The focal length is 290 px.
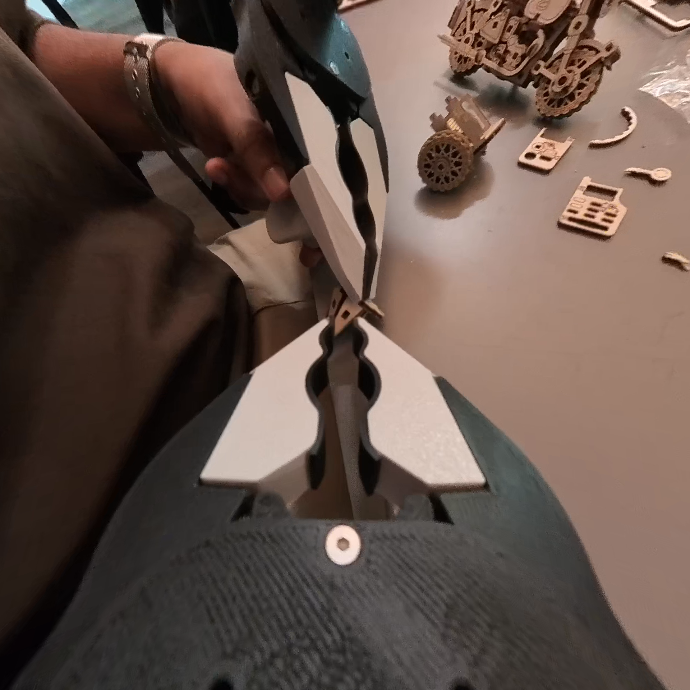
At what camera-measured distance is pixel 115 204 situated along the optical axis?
21.9 centimetres

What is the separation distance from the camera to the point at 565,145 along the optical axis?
0.188 metres

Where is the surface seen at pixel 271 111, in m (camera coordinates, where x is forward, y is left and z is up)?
(0.120, 0.031, 0.097)

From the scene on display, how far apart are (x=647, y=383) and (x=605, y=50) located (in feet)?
0.634

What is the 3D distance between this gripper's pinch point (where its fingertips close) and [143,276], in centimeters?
14.8

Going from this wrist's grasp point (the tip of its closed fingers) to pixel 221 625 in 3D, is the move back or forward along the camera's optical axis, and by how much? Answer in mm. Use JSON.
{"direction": "back", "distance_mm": 111}

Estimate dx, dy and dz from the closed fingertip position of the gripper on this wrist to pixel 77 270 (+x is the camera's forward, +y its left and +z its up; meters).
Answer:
(0.020, 0.160, 0.030)

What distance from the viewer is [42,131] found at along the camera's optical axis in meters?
0.179

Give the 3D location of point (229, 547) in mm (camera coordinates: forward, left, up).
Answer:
(49, 20, -35)

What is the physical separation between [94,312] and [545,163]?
11.56 inches

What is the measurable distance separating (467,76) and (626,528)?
317mm

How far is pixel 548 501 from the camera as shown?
60mm

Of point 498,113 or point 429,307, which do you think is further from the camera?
point 498,113

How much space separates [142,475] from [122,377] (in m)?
0.130

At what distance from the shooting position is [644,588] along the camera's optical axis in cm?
11.5

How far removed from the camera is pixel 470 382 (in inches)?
6.18

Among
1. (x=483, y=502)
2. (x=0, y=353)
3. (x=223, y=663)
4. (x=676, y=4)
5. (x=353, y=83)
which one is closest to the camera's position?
(x=223, y=663)

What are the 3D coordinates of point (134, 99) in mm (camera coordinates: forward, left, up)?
(205, 149, 174)

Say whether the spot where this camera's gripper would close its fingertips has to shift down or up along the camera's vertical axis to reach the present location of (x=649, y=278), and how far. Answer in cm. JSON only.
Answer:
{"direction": "up", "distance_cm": 2.1}

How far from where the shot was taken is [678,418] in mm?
131

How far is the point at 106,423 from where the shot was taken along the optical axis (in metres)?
0.155

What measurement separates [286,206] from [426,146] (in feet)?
0.334

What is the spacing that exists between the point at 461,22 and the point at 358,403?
0.298 m

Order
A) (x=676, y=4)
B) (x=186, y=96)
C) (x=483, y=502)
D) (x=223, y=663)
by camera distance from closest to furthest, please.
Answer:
(x=223, y=663)
(x=483, y=502)
(x=186, y=96)
(x=676, y=4)

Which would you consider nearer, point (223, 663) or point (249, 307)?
point (223, 663)

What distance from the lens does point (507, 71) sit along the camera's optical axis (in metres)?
0.200

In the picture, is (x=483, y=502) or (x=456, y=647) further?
(x=483, y=502)
